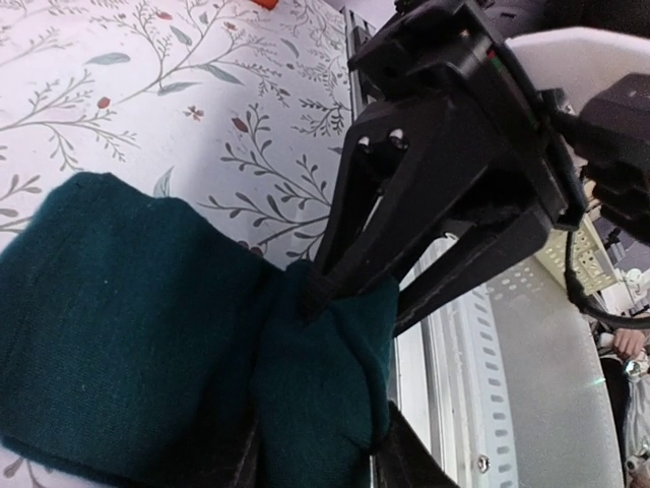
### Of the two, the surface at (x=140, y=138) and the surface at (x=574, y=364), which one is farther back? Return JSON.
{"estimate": "surface at (x=574, y=364)"}

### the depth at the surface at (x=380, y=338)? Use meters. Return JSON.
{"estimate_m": 0.087}

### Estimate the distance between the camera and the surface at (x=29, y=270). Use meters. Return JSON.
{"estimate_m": 0.068}

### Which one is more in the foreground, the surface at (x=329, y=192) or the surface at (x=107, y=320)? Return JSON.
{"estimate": "surface at (x=107, y=320)"}

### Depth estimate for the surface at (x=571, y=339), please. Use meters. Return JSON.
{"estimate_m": 0.350}

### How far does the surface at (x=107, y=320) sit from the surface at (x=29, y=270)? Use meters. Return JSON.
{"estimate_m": 0.026}

